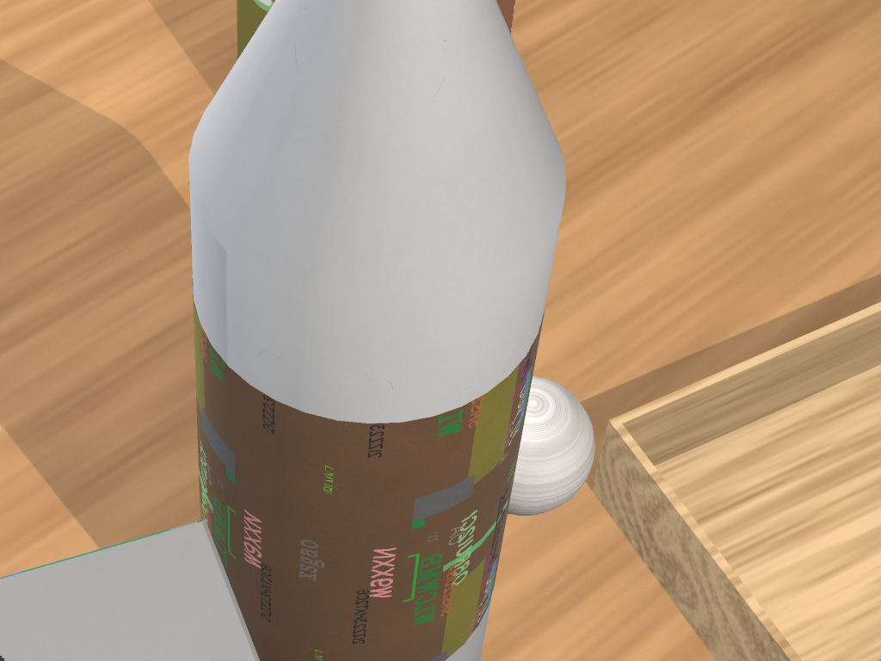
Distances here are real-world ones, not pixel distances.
**Question:** how far the spot at pixel 731,514 from the spot at pixel 712,57
Roughly is fine. Answer in a sentence.
**Answer:** The direct distance between the spot at pixel 731,514 and the spot at pixel 712,57 works out to 20 centimetres.

**Question:** Find the difference in distance from the camera, the spot at pixel 879,134 versus the spot at pixel 255,628. Roughly is fine. Answer in a sentence.
**Answer:** Depth-wise, the spot at pixel 879,134 exceeds the spot at pixel 255,628 by 21 centimetres.

**Question:** Estimate depth: the spot at pixel 712,57. Roughly is fine. Answer in a sentence.
**Answer:** The distance from the camera to the spot at pixel 712,57 is 70 centimetres.

**Question:** Depth comparison between the spot at pixel 218,325 and the spot at pixel 731,514: which is farther? Answer in a sentence.
**Answer:** Of the spot at pixel 218,325 and the spot at pixel 731,514, the more remote from the camera is the spot at pixel 731,514.

**Question:** What's the distance to the spot at pixel 336,278 from the camera position? Roughly is fine. Answer in a sentence.
**Answer:** The depth of the spot at pixel 336,278 is 37 centimetres.

**Question:** Depth estimate for the spot at pixel 455,381, please. Roughly is fine. Answer in a sentence.
**Answer:** The distance between the lens and the spot at pixel 455,381 is 39 centimetres.

**Question:** The spot at pixel 455,381 from the spot at pixel 336,278, distance? Roughly is fine. Answer in a sentence.
**Answer:** The Euclidean distance from the spot at pixel 455,381 to the spot at pixel 336,278 measures 4 centimetres.

